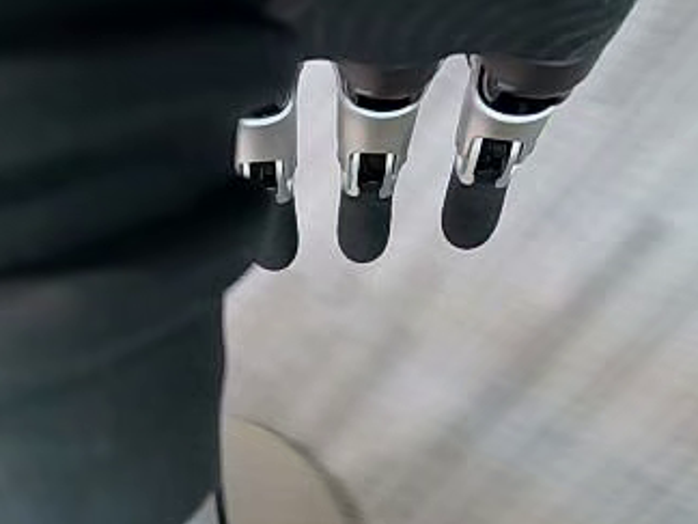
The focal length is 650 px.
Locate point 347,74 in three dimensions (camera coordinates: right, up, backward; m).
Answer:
(0.000, 0.039, -0.141)

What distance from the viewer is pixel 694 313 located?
1.881ft

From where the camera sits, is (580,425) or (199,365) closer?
(199,365)

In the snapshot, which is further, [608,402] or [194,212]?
[608,402]

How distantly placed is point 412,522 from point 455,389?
5.84 inches

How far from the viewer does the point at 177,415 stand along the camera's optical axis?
64 millimetres

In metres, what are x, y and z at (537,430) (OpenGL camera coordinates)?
(0.181, -0.162, -0.626)

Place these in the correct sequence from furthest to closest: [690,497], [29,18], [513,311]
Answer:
[513,311] > [690,497] > [29,18]

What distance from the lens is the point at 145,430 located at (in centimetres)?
6.1

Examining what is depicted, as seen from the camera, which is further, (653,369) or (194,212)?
(653,369)

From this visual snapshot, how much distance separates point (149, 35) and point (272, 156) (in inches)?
3.83

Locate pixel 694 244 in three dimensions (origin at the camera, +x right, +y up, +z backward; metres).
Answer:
(0.302, 0.013, -0.590)

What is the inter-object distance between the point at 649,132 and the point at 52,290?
26.64 inches

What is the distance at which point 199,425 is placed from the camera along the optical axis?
6.7 centimetres

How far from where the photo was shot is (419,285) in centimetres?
76.0

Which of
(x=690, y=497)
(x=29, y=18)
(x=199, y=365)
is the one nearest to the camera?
(x=29, y=18)

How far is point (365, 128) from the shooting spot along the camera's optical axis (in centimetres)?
15.8

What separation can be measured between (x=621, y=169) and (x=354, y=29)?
63.0cm

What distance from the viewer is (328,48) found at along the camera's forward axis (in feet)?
0.269

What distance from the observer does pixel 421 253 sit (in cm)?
77.1

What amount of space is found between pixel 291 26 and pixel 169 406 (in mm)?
40

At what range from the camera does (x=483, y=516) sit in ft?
2.074

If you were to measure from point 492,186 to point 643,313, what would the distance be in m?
0.487
